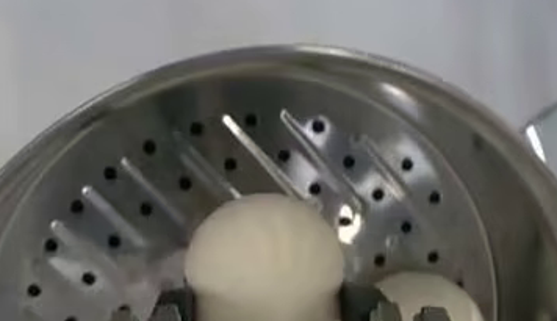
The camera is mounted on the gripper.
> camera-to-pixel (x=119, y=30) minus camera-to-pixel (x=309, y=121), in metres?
0.120 m.
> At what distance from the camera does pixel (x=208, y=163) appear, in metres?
0.260 m.
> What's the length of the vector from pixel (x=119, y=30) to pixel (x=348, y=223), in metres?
0.233 m.
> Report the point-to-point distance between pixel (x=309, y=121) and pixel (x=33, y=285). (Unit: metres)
0.163 m.
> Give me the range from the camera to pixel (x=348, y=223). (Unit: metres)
0.280 m.
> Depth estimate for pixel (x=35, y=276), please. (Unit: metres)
0.248 m.
